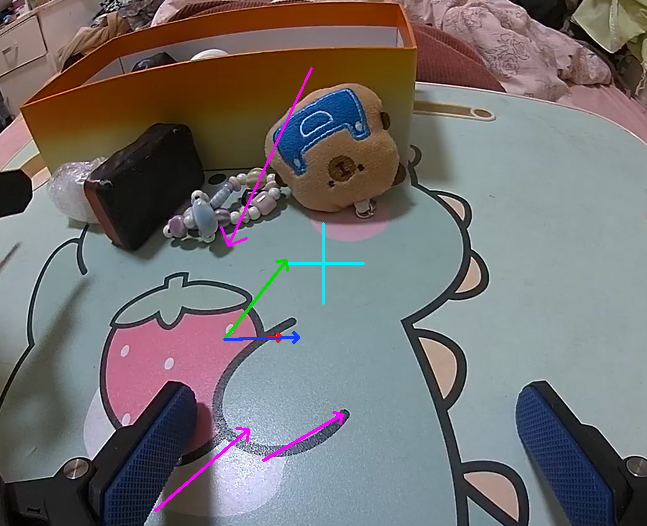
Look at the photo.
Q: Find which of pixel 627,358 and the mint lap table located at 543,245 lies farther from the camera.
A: mint lap table located at 543,245
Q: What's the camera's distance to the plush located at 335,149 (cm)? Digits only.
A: 14.4
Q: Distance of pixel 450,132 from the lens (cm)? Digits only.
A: 21.2
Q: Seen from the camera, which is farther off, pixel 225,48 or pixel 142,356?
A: pixel 225,48
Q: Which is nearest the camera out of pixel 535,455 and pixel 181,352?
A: pixel 535,455
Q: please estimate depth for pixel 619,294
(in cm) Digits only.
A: 12.5
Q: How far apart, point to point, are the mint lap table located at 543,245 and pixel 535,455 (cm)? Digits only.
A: 9.5
